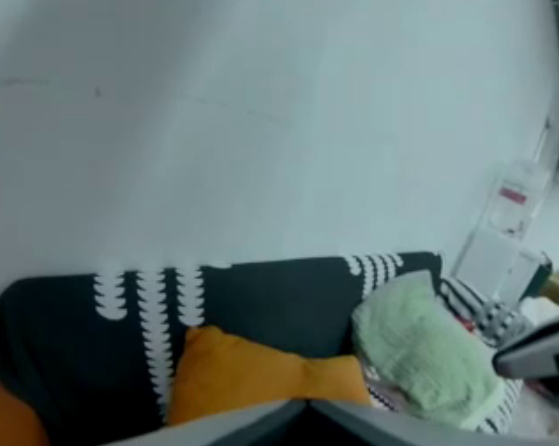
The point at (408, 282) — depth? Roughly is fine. around 914 millimeters
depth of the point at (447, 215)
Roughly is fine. around 1250 millimeters
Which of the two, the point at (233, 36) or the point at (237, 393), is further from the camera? the point at (233, 36)
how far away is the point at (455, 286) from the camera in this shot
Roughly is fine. around 1281 millimeters
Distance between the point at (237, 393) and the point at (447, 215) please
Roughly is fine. around 1331 millimeters
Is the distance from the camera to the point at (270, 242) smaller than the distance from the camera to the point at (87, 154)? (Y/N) N
